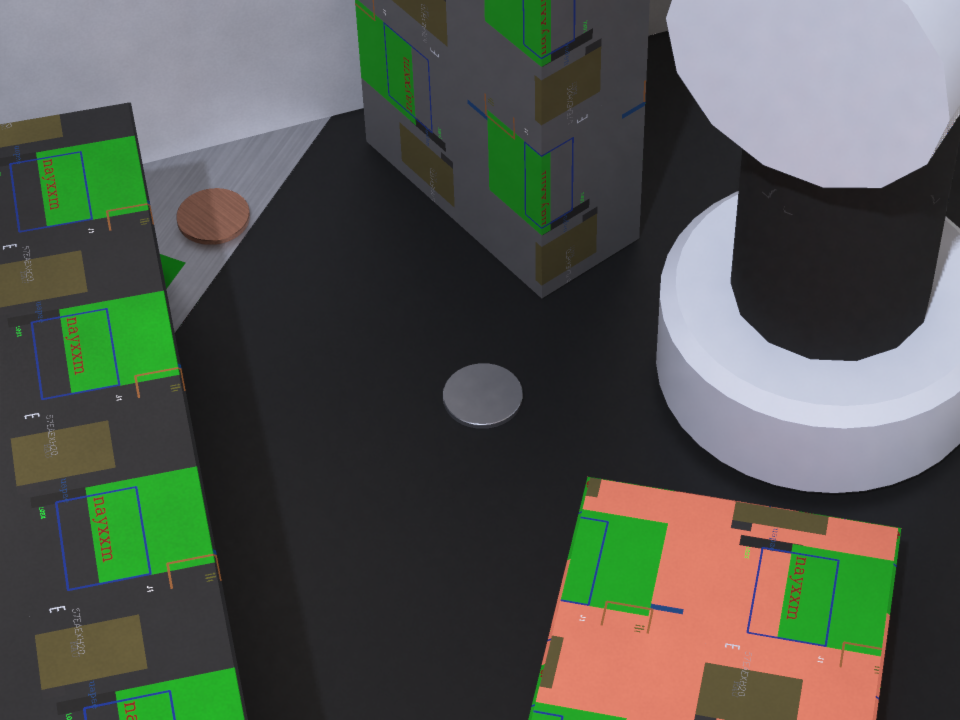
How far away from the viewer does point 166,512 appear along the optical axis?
0.527 m

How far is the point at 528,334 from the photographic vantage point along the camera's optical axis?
64.7 centimetres

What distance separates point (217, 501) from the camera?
0.611 meters

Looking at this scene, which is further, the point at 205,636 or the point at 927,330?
the point at 927,330

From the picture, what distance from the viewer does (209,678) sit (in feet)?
1.634

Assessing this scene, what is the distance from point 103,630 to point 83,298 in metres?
0.099

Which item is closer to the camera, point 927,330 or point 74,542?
point 74,542

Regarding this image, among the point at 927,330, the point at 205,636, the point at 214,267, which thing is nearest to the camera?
the point at 205,636

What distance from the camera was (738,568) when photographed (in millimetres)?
555

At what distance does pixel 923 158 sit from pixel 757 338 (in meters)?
0.102

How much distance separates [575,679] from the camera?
53.6cm

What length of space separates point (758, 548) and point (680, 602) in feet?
0.082

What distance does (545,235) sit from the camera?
0.636 metres

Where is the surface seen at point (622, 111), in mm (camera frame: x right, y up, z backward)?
(38, 67, -623)

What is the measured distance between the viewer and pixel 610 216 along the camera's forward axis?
0.651 m

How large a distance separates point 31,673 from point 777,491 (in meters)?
0.209

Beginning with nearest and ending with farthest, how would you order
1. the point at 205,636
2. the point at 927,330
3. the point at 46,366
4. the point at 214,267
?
the point at 205,636 < the point at 46,366 < the point at 927,330 < the point at 214,267

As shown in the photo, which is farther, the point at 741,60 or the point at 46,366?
the point at 46,366

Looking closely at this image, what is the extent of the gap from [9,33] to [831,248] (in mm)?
239

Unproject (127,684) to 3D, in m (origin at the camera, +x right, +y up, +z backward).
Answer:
(-0.076, -0.070, -0.498)

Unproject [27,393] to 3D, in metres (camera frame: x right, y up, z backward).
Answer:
(-0.108, -0.008, -0.551)

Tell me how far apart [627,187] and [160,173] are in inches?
5.65

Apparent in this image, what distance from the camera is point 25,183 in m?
0.597
